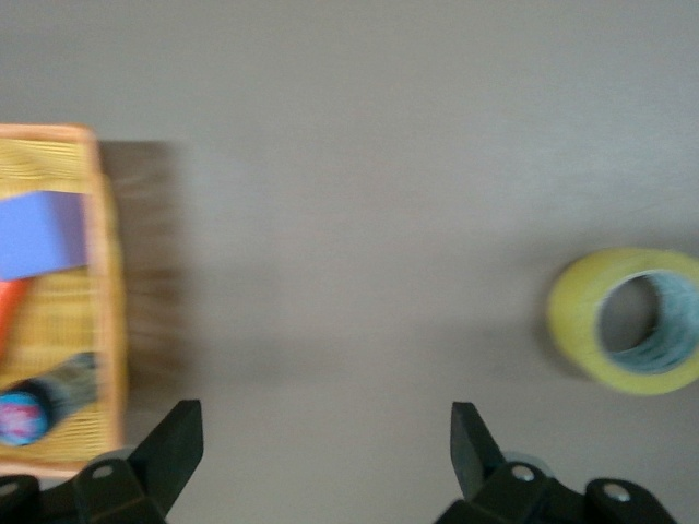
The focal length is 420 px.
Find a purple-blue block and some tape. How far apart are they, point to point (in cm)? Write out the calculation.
Purple-blue block: at (42, 223), depth ≈ 31.6 cm
Tape: at (661, 365), depth ≈ 32.1 cm
Gap in the image plane ≈ 48.3 cm
Depth gap = 32.1 - 31.6 = 0.5 cm
Total distance = √(gap in the image plane² + depth gap²) = √(48.3² + 0.5²) = 48.3 cm
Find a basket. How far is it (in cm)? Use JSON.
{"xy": [69, 313], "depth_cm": 38.7}
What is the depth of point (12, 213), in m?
0.318
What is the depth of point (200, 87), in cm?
36.4
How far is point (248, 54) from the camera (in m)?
0.357
